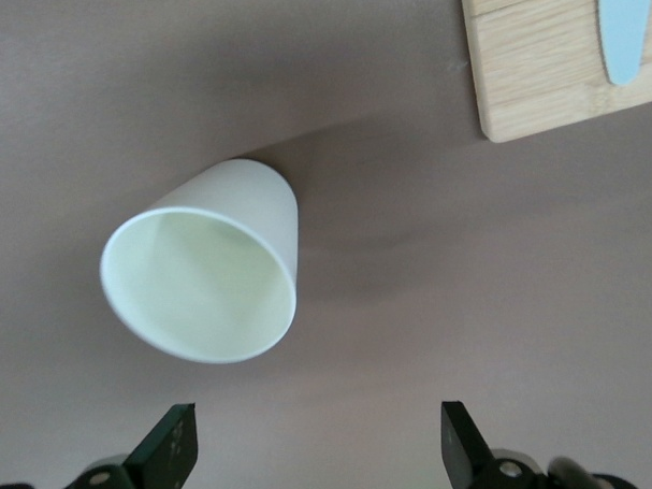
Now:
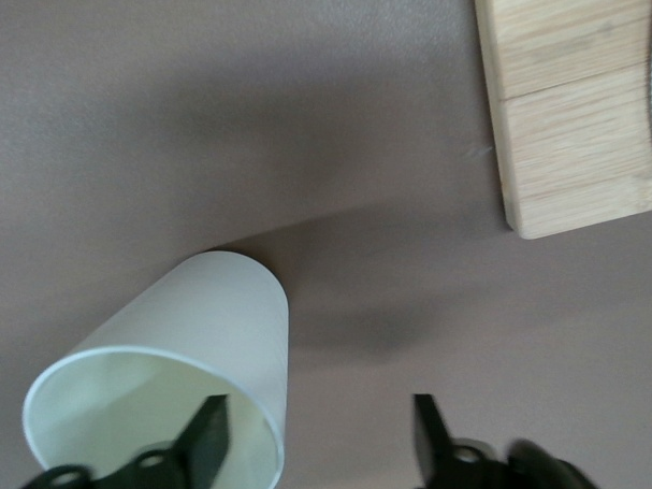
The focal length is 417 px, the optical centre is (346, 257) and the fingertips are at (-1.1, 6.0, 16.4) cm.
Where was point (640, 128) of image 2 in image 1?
[590, 40]
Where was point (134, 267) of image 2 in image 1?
[169, 175]
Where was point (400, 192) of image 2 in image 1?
[390, 105]
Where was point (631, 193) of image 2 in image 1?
[583, 100]
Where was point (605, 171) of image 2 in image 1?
[561, 80]
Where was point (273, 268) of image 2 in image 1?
[284, 174]
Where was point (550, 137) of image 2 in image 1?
[514, 49]
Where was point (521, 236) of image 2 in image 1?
[492, 141]
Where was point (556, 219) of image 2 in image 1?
[521, 124]
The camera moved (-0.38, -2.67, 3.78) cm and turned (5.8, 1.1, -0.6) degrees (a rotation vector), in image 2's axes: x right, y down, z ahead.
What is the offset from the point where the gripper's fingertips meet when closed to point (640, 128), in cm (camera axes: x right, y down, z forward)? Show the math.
Same point in image 1: (590, 40)
Lens distortion: small
Corrected for the turn = (590, 40) rotated by (-5.8, -1.1, 0.6) degrees = (571, 95)
Parallax in x = 571 - 640 = -69 px
Pixels from centre = 571 - 346 = 225 px
Depth = (focal length × move right - pixels from centre × move ahead) / parallax = (417 × (-0.38) - 225 × 3.78) / (-69) = (-158.46 - 850.5) / (-69) = -1008.96 / (-69) = 14.6 cm
Right of the camera ≈ 10.5 cm
Down from the camera ≈ -4.6 cm
Offset = (right, down, depth) - fingertips = (10.5, -4.6, 14.6) - (-1.1, 6.0, 16.4) = (11.6, -10.6, -1.8) cm
If I closed now, would that point be between the fingertips? no
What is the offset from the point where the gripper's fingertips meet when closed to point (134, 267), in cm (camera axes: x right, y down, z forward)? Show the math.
Same point in image 1: (169, 175)
Lens distortion: small
Corrected for the turn = (169, 175) rotated by (-5.8, -1.1, 0.6) degrees = (163, 216)
Parallax in y = 216 - 267 = -51 px
Pixels from centre = 216 - 257 = -41 px
Depth = (focal length × move down - pixels from centre × move ahead) / parallax = (417 × (-2.67) - (-41) × 3.78) / (-51) = (-1113.39 - (-154.98)) / (-51) = -958.41 / (-51) = 18.8 cm
Right of the camera = (x - centre x) × depth / focal length = (134 - 346) × 18.8 / 417 = -9.6 cm
Down from the camera = (y - centre y) × depth / focal length = (267 - 257) × 18.8 / 417 = 0.5 cm
Offset = (right, down, depth) - fingertips = (-9.6, 0.5, 18.8) - (-1.1, 6.0, 16.4) = (-8.5, -5.5, 2.4) cm
If I closed now, would that point be between the fingertips? no
